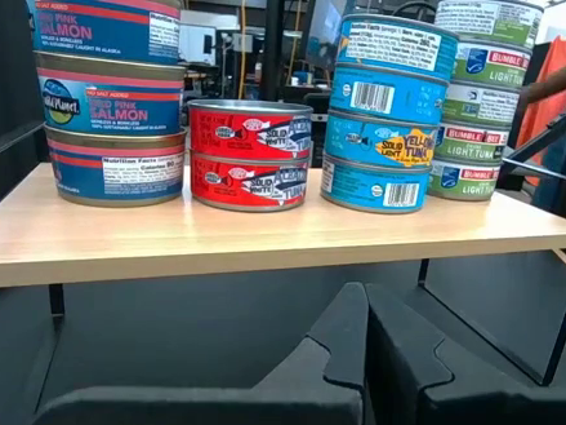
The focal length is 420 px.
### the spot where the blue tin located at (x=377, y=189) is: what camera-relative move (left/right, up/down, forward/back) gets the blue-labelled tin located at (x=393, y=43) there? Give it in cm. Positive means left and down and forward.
[+0.7, +9.1, +3.5]

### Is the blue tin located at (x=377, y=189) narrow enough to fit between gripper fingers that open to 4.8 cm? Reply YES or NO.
YES.

